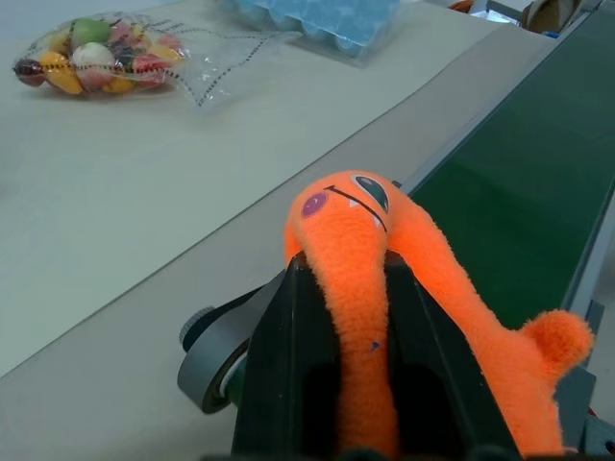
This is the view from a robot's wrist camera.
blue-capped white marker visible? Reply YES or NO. NO
